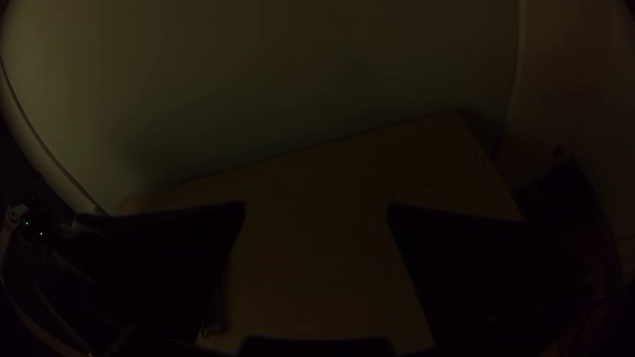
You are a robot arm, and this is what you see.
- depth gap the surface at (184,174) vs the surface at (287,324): 35 centimetres
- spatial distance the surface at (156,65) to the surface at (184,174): 36 centimetres
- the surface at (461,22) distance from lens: 35 centimetres
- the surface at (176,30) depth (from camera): 34 centimetres
